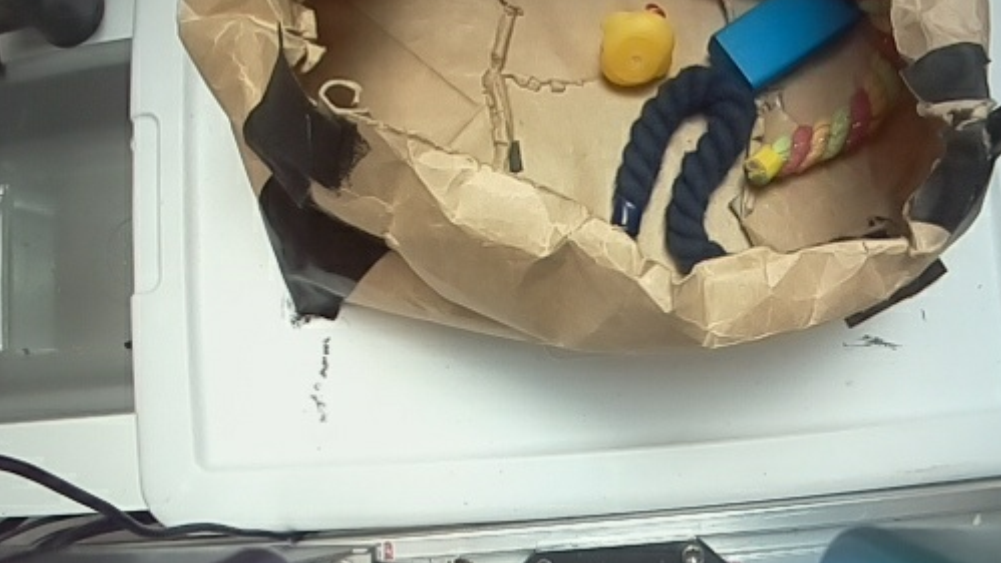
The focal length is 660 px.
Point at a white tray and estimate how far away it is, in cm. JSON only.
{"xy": [534, 427], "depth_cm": 27.4}
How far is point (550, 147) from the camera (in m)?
0.284
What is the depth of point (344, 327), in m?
0.279
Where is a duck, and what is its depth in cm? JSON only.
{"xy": [634, 47], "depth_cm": 27.1}
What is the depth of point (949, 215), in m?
0.175
